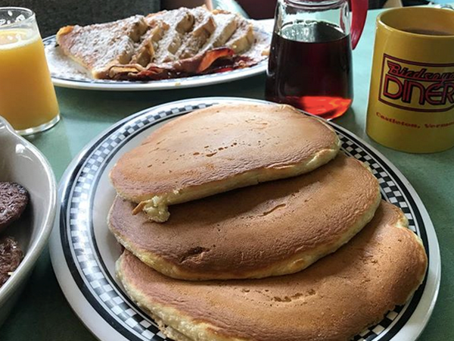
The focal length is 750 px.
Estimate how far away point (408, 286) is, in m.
0.577
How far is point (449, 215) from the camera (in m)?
0.676
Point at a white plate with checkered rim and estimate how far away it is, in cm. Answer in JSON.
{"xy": [144, 86], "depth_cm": 82.4}
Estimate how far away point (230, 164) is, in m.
0.623
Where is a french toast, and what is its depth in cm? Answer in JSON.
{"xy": [160, 44], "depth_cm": 94.0}
